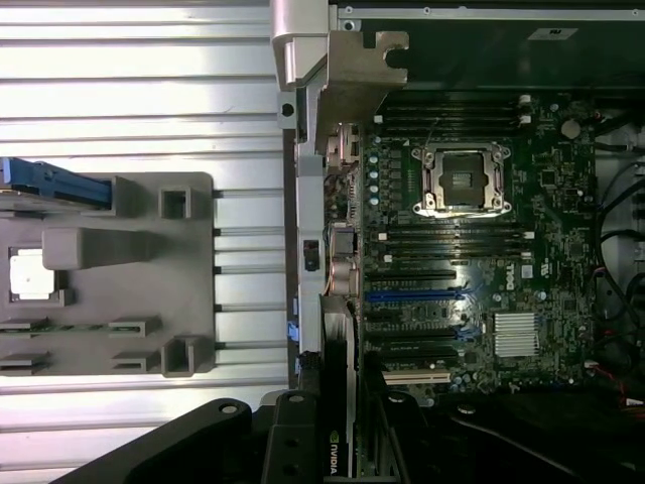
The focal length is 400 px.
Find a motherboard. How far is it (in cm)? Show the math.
Location: (471, 201)
Edge pixels: (459, 393), (463, 94)
Size in the image = sqrt((463 - 459)**2 + (393 - 94)**2) = 299 px
Real size ~ 30.3 cm
Distance = focal length * real size / size in the image = 400 * 30.3 / 299 = 40.5 cm
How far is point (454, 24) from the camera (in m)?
0.260
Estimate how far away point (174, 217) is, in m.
0.383
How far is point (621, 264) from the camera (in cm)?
42.7
